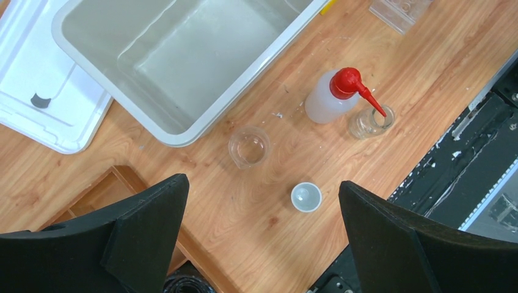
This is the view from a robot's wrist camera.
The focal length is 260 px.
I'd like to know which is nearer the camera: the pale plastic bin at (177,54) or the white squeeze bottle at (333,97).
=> When the pale plastic bin at (177,54) and the white squeeze bottle at (333,97) are compared by distance to the camera, the closer is the white squeeze bottle.
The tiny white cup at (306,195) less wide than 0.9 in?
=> no
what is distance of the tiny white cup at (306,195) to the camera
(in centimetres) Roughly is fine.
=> From the viewpoint of this photo, the tiny white cup at (306,195) is 41 cm away.
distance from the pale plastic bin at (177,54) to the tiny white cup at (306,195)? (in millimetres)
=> From the pale plastic bin at (177,54) to the tiny white cup at (306,195) it is 313 mm.
